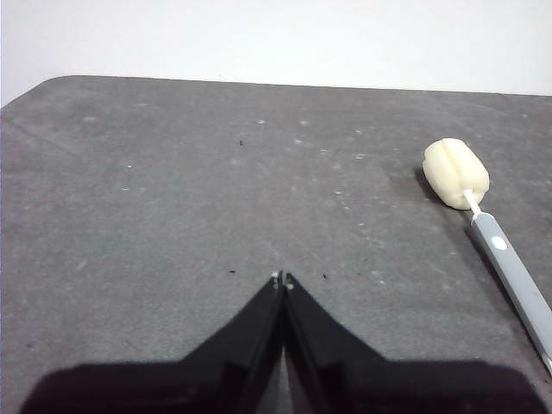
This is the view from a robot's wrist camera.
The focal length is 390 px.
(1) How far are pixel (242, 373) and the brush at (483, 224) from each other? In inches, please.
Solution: 13.1 in
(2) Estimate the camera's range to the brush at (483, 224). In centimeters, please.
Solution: 34.6 cm
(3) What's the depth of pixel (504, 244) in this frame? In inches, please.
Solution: 12.7 in
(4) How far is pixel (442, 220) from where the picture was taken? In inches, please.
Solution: 15.2 in
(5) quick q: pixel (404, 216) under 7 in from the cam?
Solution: no
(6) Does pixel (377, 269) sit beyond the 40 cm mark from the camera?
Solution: no
